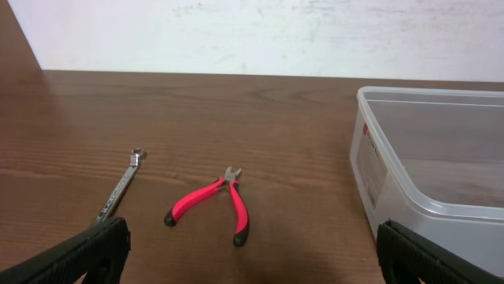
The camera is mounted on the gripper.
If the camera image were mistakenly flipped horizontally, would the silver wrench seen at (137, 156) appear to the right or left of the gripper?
right
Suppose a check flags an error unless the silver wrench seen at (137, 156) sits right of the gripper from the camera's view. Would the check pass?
no
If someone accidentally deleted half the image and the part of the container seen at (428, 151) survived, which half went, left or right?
left
